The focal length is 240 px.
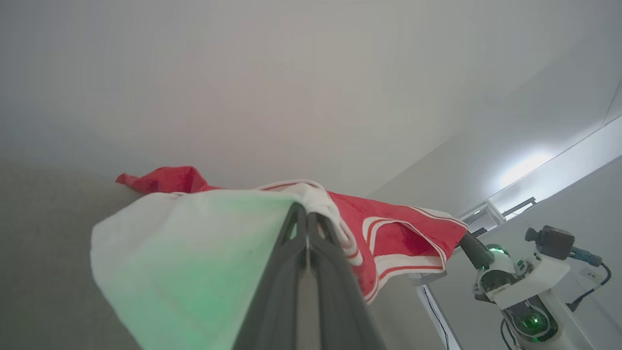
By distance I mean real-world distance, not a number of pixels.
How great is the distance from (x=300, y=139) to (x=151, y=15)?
0.931ft

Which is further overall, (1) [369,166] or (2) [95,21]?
(1) [369,166]

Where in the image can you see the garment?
[403,236]

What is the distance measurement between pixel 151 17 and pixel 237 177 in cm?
29.7

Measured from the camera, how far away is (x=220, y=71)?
331 millimetres

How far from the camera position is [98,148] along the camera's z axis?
1.162 ft

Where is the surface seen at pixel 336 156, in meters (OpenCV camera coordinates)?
(0.056, -0.066, 0.541)

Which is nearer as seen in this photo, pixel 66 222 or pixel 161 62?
pixel 66 222

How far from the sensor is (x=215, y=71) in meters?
0.329

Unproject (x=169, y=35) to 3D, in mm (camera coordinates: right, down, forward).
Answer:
(-171, -181, 279)

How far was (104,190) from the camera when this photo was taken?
242mm

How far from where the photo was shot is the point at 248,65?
1.099ft

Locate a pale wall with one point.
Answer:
(291,73)

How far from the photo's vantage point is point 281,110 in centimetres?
40.9

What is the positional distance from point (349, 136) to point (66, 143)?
0.474 m

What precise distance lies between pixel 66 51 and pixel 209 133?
193 millimetres

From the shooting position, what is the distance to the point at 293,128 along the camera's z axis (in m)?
0.446

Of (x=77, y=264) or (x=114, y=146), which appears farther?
(x=114, y=146)

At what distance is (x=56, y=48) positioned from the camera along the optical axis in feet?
0.819
